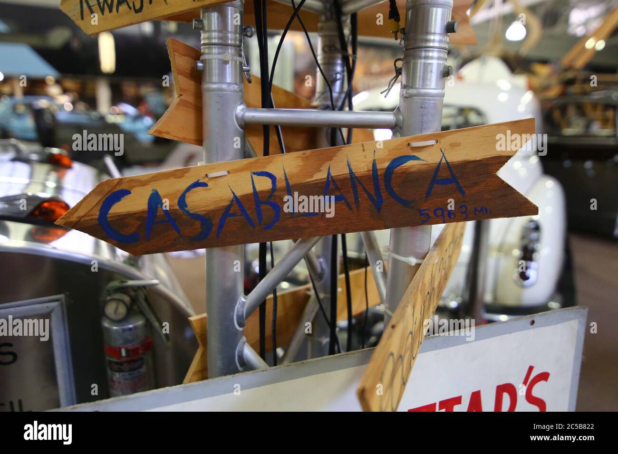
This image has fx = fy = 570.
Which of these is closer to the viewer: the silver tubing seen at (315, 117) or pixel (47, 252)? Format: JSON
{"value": "silver tubing seen at (315, 117)"}
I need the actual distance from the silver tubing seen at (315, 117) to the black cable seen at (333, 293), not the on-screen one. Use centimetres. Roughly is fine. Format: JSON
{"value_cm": 32}
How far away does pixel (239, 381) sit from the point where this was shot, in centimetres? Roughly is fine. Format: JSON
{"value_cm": 63}
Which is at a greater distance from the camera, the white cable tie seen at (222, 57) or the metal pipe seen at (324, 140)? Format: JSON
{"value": "metal pipe"}
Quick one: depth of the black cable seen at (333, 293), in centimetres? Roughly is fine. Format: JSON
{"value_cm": 88}
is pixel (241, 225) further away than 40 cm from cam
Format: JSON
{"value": true}
